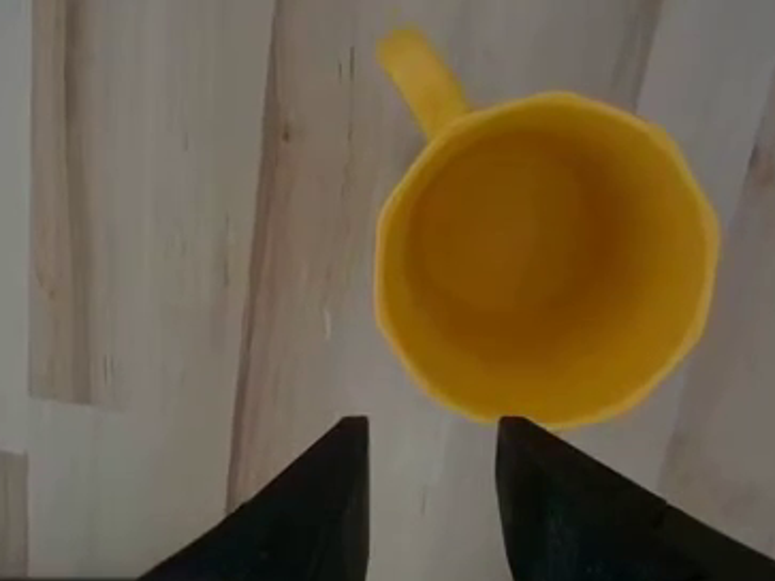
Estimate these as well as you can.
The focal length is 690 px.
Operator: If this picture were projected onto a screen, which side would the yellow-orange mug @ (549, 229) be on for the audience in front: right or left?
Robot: right
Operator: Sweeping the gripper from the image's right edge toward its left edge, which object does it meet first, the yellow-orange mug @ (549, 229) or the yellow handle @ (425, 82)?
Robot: the yellow-orange mug
